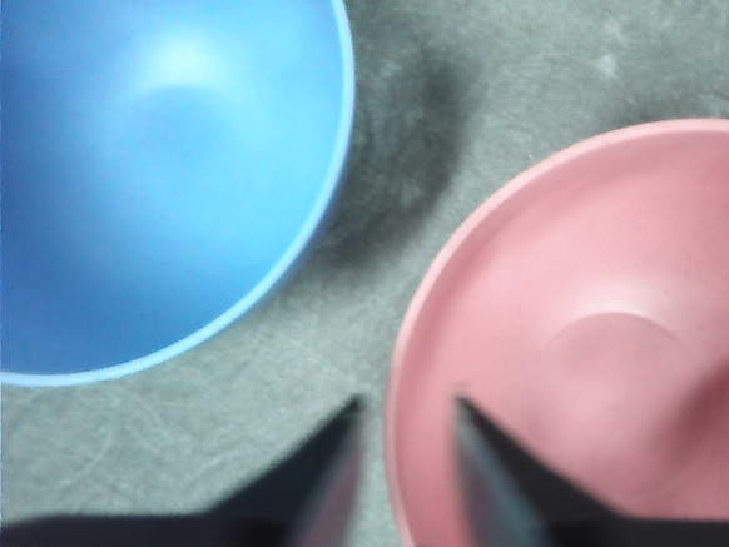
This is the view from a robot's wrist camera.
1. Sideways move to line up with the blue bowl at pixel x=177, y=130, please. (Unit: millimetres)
left 83 mm
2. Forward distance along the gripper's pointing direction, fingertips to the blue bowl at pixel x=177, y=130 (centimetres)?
9 cm
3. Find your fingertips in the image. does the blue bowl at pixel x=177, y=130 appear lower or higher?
higher
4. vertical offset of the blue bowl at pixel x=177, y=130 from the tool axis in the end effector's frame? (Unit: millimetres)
up 55 mm
